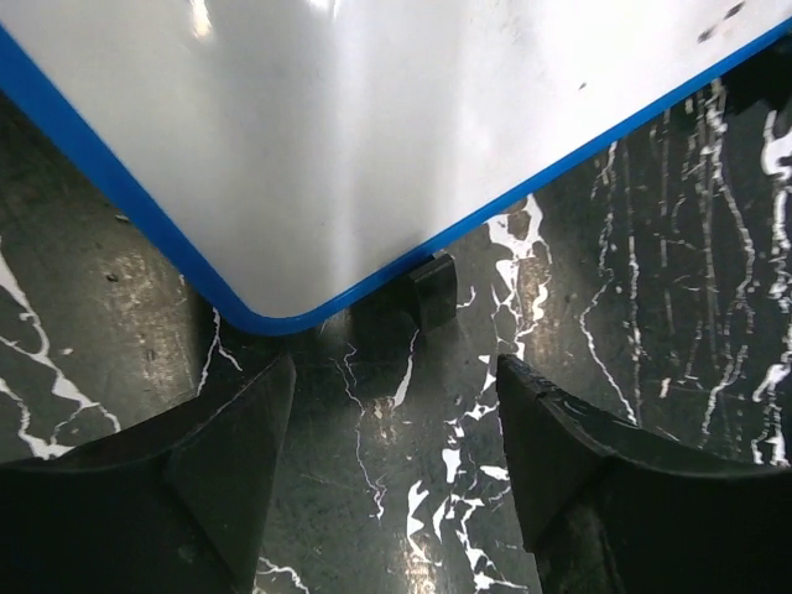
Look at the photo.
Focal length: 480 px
[INFO] jaw tips to the whiteboard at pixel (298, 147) forward along the gripper's pointing direction (centimetres): 0.8
[INFO] the whiteboard horizontal side vs hand: left
